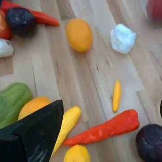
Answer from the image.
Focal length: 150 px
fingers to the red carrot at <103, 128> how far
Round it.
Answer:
about 16 centimeters
